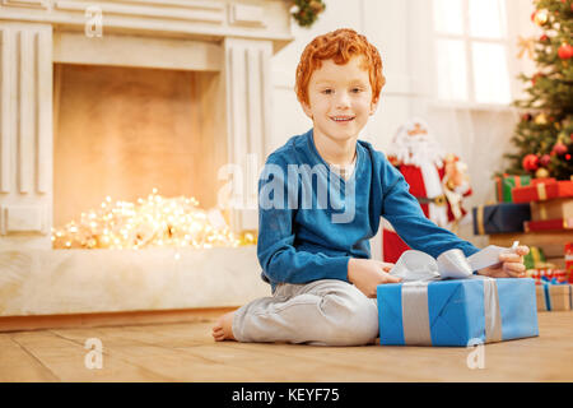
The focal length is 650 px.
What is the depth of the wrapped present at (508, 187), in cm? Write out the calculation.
Opposite edges: (495, 180), (531, 180)
True size ~ 18.5 cm
Size in pixels = 531 - 495 = 36 px
Depth = focal length * true size / size in pixels = 650 * 18.5 / 36 = 334.0 cm
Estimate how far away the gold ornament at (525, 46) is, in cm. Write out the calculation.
Opposite edges: (529, 37), (529, 59)
True size ~ 12.2 cm
Size in pixels = 59 - 37 = 22 px
Depth = focal length * true size / size in pixels = 650 * 12.2 / 22 = 360.5 cm
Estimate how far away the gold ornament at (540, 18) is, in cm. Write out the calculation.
Opposite edges: (540, 9), (540, 26)
True size ~ 8.5 cm
Size in pixels = 26 - 9 = 17 px
Depth = focal length * true size / size in pixels = 650 * 8.5 / 17 = 325.0 cm
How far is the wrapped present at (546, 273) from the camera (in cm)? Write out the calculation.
Opposite edges: (527, 272), (568, 276)
True size ~ 16.0 cm
Size in pixels = sqrt((568 - 527)**2 + (276 - 272)**2) = 41 px
Depth = focal length * true size / size in pixels = 650 * 16.0 / 41 = 253.7 cm
